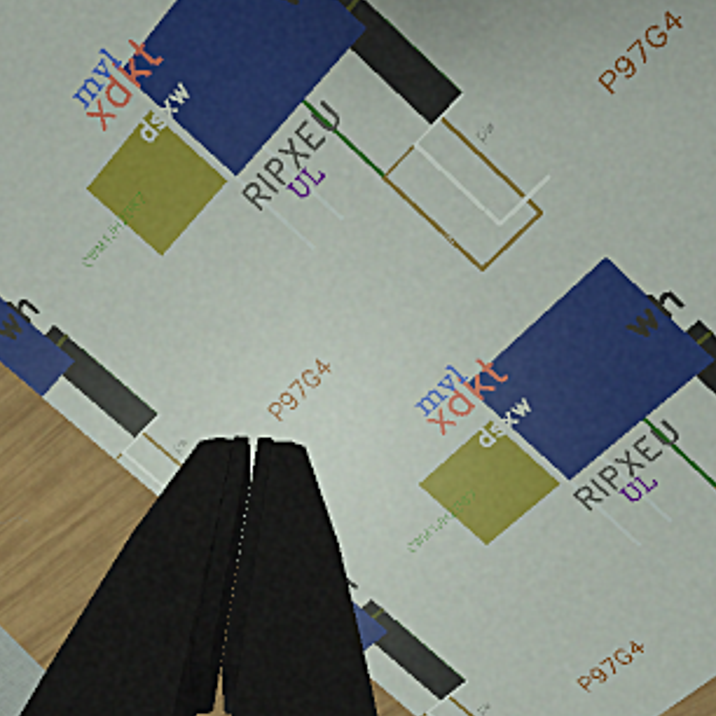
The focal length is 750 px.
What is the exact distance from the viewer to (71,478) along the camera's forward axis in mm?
223

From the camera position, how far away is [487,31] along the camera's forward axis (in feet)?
0.549

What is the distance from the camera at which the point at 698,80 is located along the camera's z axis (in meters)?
0.168

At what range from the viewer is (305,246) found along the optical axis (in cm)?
19.1

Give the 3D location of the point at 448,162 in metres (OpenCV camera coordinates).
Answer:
(0.022, -0.048, 0.180)

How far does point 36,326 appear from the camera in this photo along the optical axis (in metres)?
0.206

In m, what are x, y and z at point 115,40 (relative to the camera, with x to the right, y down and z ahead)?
(-0.060, -0.078, 0.174)

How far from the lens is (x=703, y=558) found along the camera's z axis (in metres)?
0.215

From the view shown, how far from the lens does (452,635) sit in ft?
0.760

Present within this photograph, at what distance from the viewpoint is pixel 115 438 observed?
21.7 cm

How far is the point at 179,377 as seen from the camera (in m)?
0.208
